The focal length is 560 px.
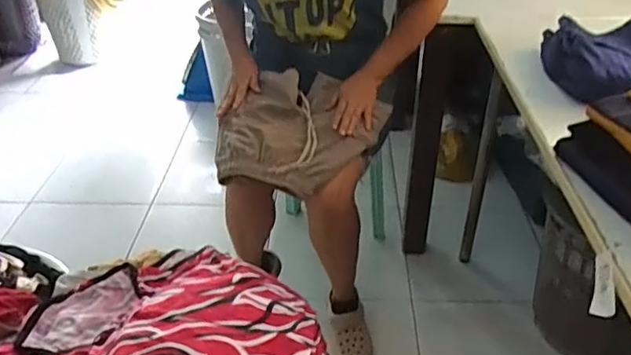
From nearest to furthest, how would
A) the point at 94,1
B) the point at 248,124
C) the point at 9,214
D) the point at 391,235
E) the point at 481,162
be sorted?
1. the point at 248,124
2. the point at 481,162
3. the point at 391,235
4. the point at 9,214
5. the point at 94,1

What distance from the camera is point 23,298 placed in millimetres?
930

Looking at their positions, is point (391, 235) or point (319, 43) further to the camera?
point (391, 235)

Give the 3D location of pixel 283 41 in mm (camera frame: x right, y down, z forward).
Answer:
(-67, -290, 1193)

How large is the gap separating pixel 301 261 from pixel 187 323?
99.0 centimetres

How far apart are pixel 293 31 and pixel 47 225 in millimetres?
1042

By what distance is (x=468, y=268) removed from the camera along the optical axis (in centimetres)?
157.7

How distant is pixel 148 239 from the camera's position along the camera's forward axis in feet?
5.67

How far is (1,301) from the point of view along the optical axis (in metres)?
0.91

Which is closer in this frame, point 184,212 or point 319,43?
point 319,43

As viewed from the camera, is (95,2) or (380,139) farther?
(95,2)

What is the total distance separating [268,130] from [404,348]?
669 mm

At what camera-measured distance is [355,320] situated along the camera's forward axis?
1305 mm

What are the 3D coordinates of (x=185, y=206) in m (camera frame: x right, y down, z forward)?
(-0.419, 0.093, 1.803)

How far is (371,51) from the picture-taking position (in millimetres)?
1157

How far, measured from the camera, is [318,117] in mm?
1111

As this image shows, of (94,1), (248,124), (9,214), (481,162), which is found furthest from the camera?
(94,1)

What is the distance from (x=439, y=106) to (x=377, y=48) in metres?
0.25

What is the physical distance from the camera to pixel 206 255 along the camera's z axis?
90.0 cm

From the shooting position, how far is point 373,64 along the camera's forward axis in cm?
114.1

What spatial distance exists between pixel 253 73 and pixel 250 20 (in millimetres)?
173

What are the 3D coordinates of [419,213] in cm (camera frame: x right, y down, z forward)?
(27.8, 9.5, 148.1)

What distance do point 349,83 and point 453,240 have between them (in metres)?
0.65
